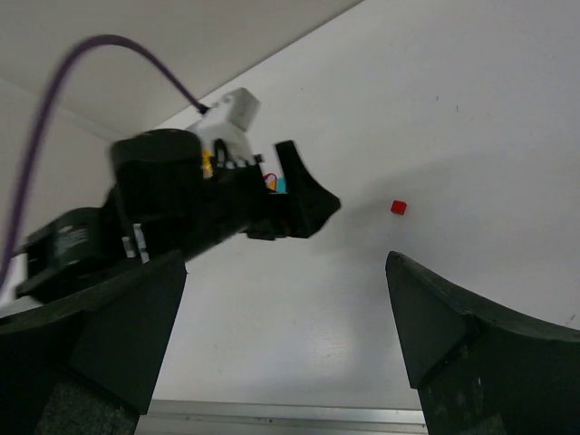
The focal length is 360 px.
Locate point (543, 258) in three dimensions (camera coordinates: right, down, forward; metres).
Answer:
(0.257, 0.046, 0.369)

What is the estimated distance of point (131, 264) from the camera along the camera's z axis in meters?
0.267

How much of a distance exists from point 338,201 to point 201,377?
0.392 m

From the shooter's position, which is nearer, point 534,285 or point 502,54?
point 534,285

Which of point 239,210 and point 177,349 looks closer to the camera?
point 239,210

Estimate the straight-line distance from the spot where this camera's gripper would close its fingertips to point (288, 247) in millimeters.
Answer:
425

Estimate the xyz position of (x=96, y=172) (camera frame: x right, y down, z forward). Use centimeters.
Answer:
(-55.3, -11.6, 96.9)

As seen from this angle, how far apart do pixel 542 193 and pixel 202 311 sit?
0.543m

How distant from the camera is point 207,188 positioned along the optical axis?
29.0 cm

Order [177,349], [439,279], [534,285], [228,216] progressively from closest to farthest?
1. [439,279]
2. [228,216]
3. [534,285]
4. [177,349]

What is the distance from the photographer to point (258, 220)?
0.362 meters

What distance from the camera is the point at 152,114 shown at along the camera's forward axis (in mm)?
979

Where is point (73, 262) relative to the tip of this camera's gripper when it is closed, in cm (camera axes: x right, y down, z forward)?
(-15.4, 1.5, 10.2)

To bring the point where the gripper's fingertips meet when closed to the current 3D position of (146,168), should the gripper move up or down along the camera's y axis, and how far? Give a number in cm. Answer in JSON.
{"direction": "up", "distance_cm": 5.2}

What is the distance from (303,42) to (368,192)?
1.339 ft

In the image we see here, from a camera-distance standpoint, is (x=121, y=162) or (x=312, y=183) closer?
(x=121, y=162)

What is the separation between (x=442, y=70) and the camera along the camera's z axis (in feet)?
1.708

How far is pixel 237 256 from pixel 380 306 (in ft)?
0.921

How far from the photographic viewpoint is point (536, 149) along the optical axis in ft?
1.342

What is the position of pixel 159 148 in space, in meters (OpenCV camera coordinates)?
(-0.102, -0.049, 0.260)

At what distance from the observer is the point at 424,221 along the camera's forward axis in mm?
458

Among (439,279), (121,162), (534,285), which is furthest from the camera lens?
(534,285)

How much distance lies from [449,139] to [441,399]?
0.444m

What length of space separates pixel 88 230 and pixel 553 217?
44.8 cm

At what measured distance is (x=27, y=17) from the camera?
2.293ft

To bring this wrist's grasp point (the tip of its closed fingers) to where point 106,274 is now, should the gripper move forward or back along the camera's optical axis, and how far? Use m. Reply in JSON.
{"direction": "forward", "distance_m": 0.113}

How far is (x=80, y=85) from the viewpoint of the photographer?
87.1cm
